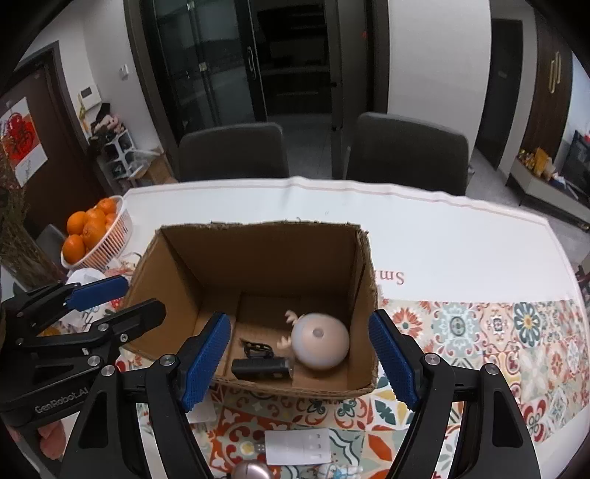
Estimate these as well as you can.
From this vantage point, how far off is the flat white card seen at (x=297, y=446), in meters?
About 0.190 m
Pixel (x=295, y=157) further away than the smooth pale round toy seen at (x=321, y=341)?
Yes
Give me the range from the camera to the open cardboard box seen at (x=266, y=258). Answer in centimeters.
About 25.5 cm
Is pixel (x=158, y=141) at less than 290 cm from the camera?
Yes
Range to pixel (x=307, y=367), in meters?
About 0.260 m
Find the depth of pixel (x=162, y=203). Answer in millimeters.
About 545 mm
